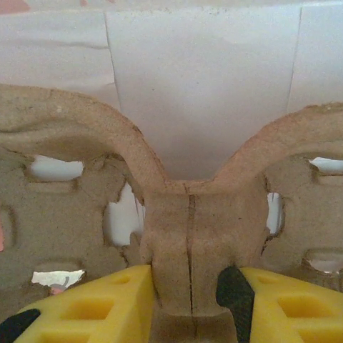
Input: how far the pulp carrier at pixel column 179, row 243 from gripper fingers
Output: roughly 17mm
